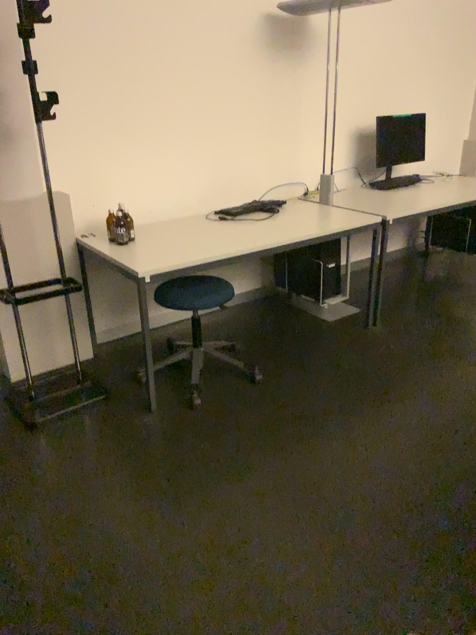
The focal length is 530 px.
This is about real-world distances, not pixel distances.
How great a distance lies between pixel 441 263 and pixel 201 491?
10.7ft

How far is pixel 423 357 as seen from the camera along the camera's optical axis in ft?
9.91

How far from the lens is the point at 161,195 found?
327cm

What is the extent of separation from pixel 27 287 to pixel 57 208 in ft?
1.49

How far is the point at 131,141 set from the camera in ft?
10.0

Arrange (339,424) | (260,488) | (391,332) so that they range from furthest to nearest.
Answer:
(391,332)
(339,424)
(260,488)

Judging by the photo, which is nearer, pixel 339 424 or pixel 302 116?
pixel 339 424

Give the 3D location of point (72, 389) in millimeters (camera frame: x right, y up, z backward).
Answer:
(-863, -412, -2758)

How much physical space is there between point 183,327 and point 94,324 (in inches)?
21.4

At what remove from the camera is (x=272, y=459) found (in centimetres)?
223

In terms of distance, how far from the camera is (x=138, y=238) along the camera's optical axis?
9.11 ft

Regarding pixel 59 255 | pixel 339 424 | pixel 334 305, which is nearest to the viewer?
pixel 339 424

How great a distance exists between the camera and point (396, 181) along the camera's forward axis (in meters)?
4.11

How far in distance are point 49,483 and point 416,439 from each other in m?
1.56

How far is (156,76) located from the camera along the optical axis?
3.02m

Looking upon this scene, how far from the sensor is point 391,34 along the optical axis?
3.97 metres

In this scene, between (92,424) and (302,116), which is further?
(302,116)

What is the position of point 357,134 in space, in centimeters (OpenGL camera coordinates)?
(94, 139, -414)

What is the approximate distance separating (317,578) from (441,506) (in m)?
0.59

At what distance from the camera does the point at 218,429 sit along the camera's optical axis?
2.44 metres

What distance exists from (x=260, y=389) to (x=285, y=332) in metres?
0.68

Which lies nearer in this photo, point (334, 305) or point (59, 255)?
point (59, 255)

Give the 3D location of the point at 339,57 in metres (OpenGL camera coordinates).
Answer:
(0.74, 1.83, -3.81)
